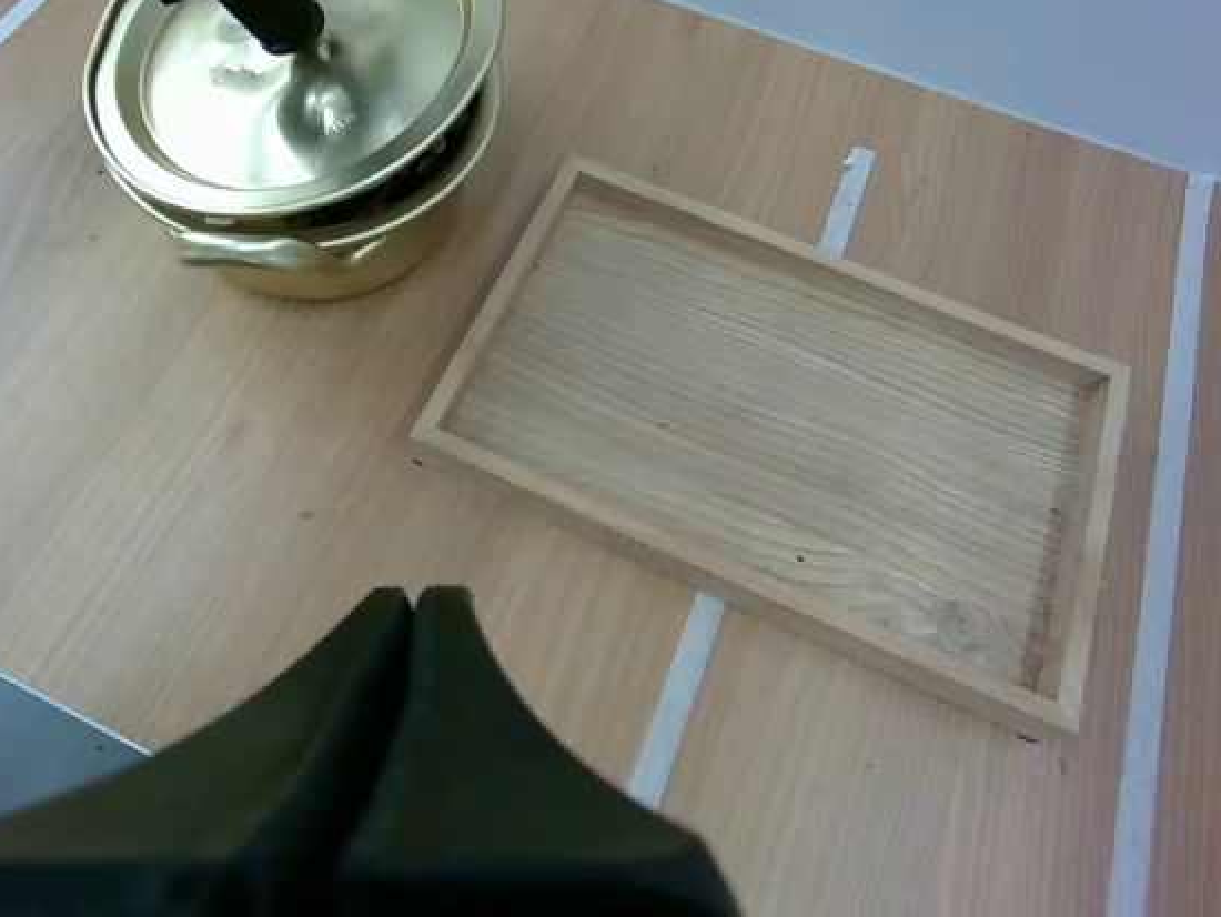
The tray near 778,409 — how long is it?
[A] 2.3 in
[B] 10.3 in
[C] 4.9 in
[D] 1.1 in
B
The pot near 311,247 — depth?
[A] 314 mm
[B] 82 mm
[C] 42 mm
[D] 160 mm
A
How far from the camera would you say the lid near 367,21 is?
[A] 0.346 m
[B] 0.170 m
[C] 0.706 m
A
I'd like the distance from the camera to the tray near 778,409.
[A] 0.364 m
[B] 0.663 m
A
